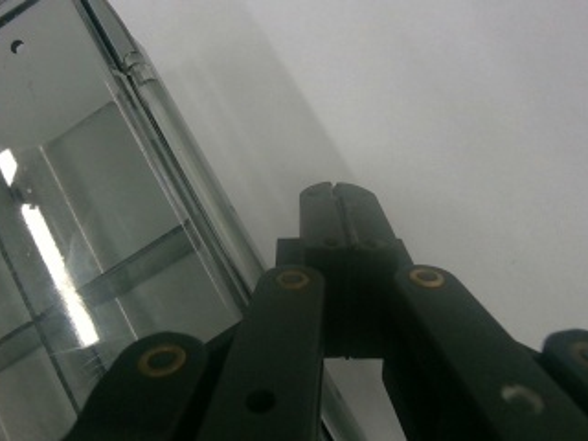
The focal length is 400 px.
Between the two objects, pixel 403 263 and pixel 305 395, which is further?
pixel 403 263

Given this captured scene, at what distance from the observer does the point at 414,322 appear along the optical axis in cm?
6.5

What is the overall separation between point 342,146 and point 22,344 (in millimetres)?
123

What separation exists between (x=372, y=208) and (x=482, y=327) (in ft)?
0.138

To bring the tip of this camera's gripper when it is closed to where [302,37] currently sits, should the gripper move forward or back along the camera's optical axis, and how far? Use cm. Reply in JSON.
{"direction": "forward", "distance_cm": 2.1}

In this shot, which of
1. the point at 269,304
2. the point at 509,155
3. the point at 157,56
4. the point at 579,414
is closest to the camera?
the point at 579,414

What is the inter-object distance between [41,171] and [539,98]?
6.51 inches

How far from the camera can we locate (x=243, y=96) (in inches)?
5.30

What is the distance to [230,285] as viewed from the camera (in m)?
0.119

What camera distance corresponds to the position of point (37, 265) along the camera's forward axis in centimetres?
13.6

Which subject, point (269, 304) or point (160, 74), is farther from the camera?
point (160, 74)

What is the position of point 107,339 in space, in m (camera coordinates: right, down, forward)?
(-0.058, 0.037, 0.127)

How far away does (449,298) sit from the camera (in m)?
0.068

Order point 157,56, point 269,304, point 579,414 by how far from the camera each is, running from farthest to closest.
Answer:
point 157,56 > point 269,304 > point 579,414

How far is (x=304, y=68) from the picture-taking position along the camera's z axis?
0.132 metres

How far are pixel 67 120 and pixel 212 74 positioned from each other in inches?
2.10

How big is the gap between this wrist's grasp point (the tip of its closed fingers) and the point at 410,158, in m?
0.037

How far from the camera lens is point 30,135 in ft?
0.469

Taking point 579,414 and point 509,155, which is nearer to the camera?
point 579,414

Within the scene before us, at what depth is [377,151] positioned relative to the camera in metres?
0.126

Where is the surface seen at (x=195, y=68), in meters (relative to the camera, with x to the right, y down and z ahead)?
(-0.034, -0.052, 0.138)

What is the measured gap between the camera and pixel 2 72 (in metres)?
0.148

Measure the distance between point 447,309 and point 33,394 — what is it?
0.132 m

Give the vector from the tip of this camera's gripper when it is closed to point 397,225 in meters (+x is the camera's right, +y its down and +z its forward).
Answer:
(0.020, -0.005, 0.011)

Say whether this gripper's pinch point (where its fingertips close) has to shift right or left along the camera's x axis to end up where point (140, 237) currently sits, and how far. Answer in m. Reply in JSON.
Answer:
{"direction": "left", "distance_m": 0.062}

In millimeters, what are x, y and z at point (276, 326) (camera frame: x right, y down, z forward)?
(-3, 17, 63)
